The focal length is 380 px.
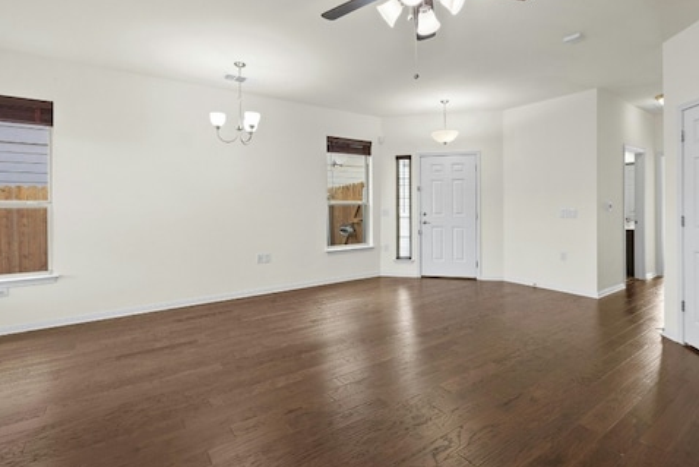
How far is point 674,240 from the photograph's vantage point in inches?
123

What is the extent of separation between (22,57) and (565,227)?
626 centimetres

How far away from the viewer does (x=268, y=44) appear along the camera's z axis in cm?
326

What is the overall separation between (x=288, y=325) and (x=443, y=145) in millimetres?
3661

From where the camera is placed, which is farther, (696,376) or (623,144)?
(623,144)

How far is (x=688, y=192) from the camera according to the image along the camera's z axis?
292 centimetres

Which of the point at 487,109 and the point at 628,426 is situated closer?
the point at 628,426

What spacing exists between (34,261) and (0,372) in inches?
51.8

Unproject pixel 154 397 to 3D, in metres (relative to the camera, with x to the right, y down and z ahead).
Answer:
(-1.23, 1.02, 2.60)

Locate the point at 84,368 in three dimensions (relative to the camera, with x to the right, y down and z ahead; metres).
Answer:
(-1.97, 0.98, 3.07)

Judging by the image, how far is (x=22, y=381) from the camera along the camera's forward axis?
9.44 ft

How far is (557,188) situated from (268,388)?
4.34m

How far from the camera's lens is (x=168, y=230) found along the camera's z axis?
4.53 meters

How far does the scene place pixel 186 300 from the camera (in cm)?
469

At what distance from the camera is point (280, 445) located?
80.6 inches

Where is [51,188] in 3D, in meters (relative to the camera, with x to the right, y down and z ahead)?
(-2.90, -0.47, 3.90)

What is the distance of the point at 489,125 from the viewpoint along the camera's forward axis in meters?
5.61

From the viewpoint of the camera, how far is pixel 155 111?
4330 millimetres

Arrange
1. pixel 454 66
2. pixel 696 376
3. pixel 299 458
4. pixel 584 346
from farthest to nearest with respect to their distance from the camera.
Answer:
1. pixel 454 66
2. pixel 584 346
3. pixel 696 376
4. pixel 299 458

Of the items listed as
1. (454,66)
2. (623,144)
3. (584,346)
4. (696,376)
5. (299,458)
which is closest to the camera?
(299,458)

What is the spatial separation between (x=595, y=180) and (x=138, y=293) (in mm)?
5536

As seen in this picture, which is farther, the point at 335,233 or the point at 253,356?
the point at 335,233

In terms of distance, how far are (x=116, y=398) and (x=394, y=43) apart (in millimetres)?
3320
